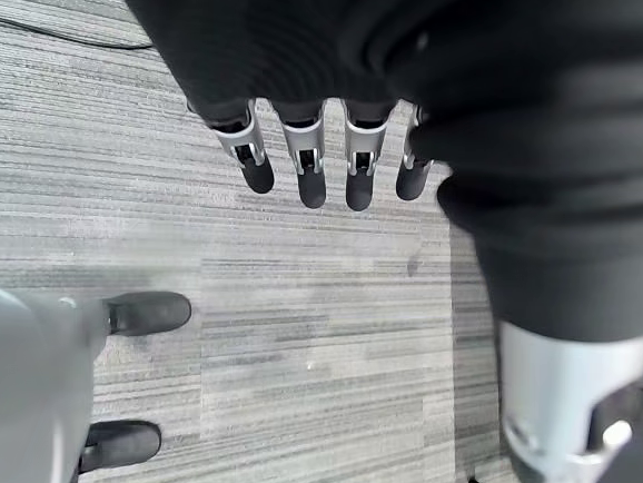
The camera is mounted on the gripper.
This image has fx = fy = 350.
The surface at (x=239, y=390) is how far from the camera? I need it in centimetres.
59.3

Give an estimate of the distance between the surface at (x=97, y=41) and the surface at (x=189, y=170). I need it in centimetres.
24.0

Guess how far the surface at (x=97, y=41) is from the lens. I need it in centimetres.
59.0

